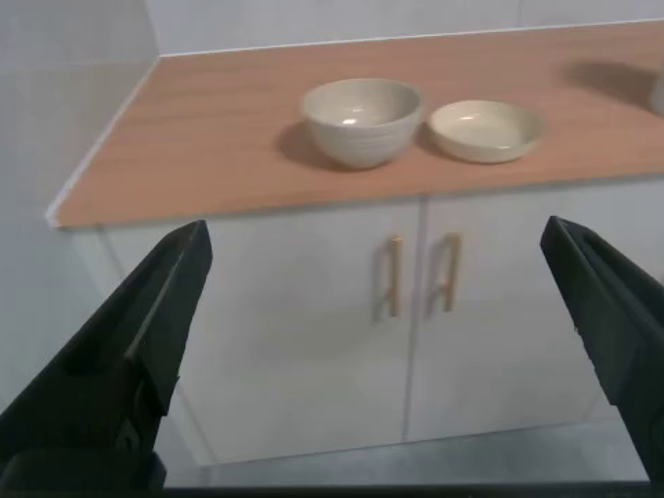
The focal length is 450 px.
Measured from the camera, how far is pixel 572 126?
1.961 feet

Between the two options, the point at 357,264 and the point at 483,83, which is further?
the point at 483,83

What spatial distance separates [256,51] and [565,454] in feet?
3.594

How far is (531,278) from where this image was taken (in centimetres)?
59.2

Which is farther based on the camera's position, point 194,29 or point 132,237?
point 194,29

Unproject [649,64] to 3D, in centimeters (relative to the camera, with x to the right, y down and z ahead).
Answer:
(56.0, -32.6, 77.4)

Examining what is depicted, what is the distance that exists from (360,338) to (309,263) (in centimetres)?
16.2

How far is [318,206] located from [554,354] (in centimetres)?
48.8

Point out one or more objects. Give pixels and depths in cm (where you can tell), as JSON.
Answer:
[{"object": "cupboard doors", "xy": [410, 277], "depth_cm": 56.4}, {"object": "cream bowl", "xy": [363, 121]}]

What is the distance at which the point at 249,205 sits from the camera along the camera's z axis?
18.47 inches

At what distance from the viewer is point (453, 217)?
508 millimetres

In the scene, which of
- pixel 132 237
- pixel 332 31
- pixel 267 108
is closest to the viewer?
pixel 132 237

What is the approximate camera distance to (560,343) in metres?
0.692

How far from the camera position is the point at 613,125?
23.57 inches

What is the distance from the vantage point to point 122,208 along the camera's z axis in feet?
1.557

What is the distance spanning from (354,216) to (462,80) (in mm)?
384

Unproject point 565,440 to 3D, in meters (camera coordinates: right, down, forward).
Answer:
(0.546, 0.448, 1.027)

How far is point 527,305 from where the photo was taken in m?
0.624
